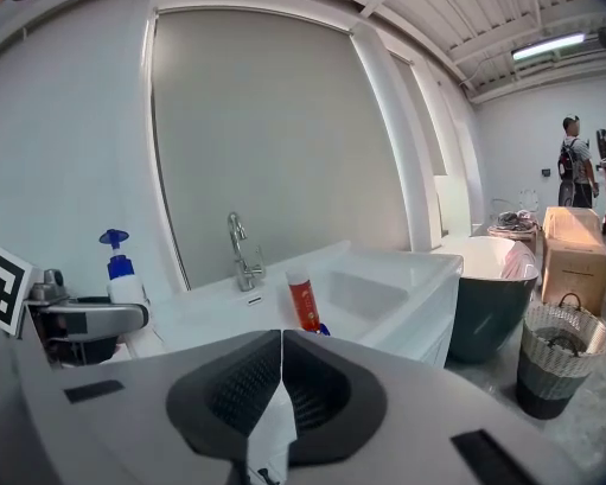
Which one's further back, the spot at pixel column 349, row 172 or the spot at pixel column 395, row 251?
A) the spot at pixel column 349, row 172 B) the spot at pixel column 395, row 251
A)
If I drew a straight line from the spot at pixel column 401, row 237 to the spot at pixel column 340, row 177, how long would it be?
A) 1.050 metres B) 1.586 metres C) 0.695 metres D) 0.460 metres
C)
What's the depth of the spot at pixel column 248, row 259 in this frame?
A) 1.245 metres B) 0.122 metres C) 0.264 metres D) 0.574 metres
D)
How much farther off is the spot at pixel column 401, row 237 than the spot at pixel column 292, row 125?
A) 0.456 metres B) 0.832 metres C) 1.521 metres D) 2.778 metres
A)
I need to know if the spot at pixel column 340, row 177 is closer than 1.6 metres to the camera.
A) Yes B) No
A)
